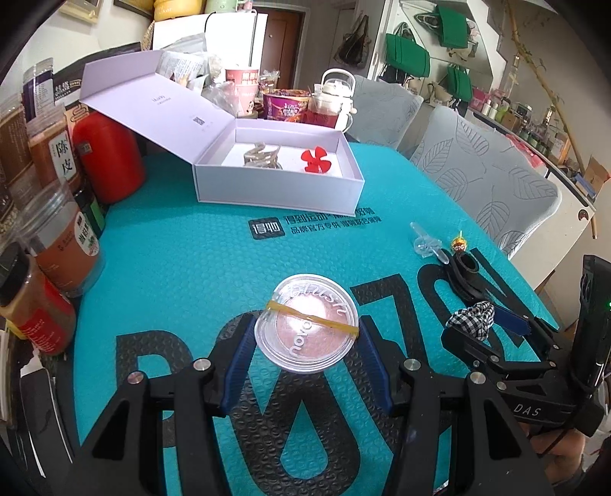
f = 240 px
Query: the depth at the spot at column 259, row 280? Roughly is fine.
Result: 23 cm.
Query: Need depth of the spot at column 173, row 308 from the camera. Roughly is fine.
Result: 19 cm.
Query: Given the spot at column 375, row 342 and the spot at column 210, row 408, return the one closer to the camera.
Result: The spot at column 210, row 408.
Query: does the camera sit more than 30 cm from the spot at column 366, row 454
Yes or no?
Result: No.
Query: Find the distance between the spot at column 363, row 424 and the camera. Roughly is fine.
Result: 14 cm.
